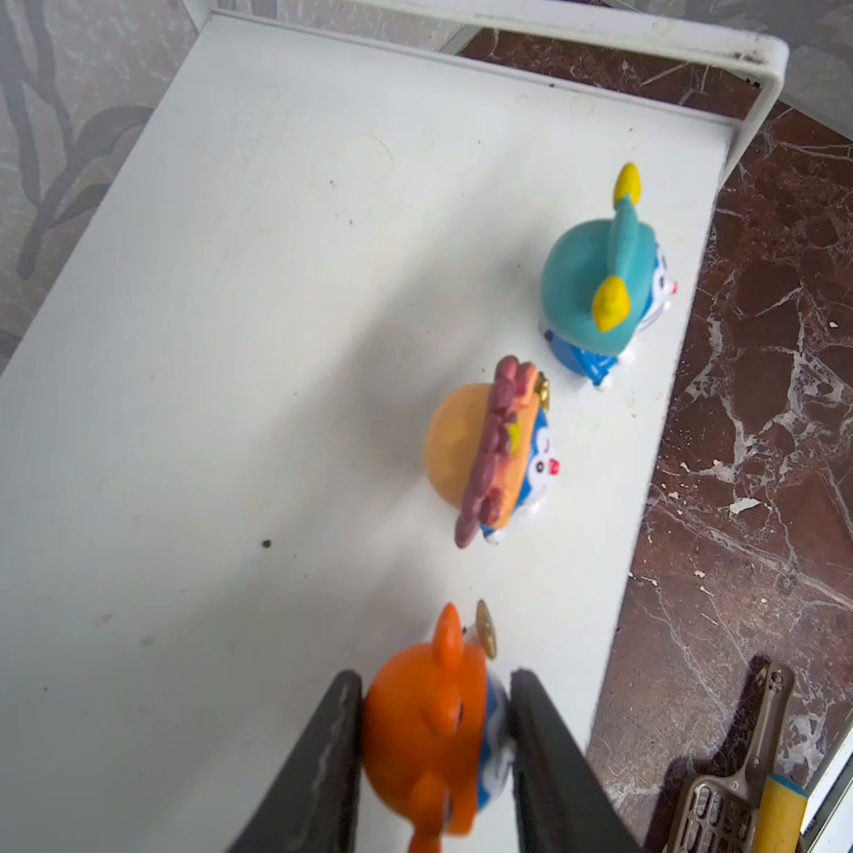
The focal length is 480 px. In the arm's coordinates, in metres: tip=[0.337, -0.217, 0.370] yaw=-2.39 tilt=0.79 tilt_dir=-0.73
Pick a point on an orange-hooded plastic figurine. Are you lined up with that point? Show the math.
Orange-hooded plastic figurine: at (438, 741)
Where the gripper would land if lowered vertically: (434, 701)
Offset right in the image ≈ 0.002 m
Offset up in the image ≈ -0.003 m
Image right, in the arm's axes = (cos(yaw), sin(yaw)) = (cos(-2.39), sin(-2.39)) = (-0.731, -0.683)
Image up, in the arm's axes = (-sin(yaw), cos(yaw)) = (0.683, -0.731)
Move = offset right * image right + offset up * image up = 0.002 * (-0.731, -0.683) + (-0.003) * (0.683, -0.731) = (-0.004, 0.001) m
New position = tip + move = (0.337, -0.217) + (-0.004, 0.001) = (0.333, -0.216) m
Distance to move = sqrt((-0.004)^2 + 0.001^2) = 0.004 m
Lined up (within 0.02 m)? 0.004 < 0.02, so yes
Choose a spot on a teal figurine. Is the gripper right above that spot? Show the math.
Teal figurine: at (608, 286)
Where the gripper would land if lowered vertically: (434, 701)
Offset right in the image ≈ 0.036 m
Offset up in the image ≈ 0.071 m
Image right, in the arm's axes = (cos(yaw), sin(yaw)) = (cos(-2.39), sin(-2.39)) = (-0.731, -0.683)
Image up, in the arm's axes = (-sin(yaw), cos(yaw)) = (0.683, -0.731)
Move = offset right * image right + offset up * image up = 0.036 * (-0.731, -0.683) + 0.071 * (0.683, -0.731) = (0.022, -0.076) m
New position = tip + move = (0.337, -0.217) + (0.022, -0.076) = (0.359, -0.293) m
Distance to move = sqrt(0.022^2 + (-0.076)^2) = 0.079 m
Lined up (within 0.02 m)? 0.079 >= 0.02, so no
